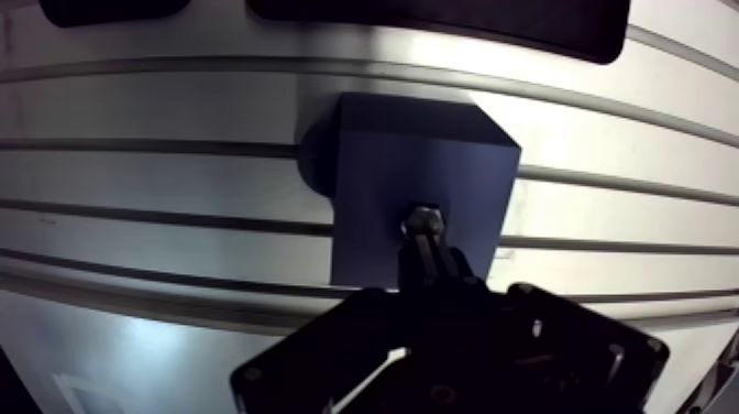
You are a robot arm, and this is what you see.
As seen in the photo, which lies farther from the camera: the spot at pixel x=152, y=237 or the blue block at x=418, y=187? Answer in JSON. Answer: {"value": "spot at pixel x=152, y=237"}
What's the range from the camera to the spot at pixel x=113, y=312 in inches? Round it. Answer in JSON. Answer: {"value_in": 11}
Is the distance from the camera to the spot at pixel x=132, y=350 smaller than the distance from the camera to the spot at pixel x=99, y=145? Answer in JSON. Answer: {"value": false}
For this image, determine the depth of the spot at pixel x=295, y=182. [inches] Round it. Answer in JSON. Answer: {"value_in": 10}
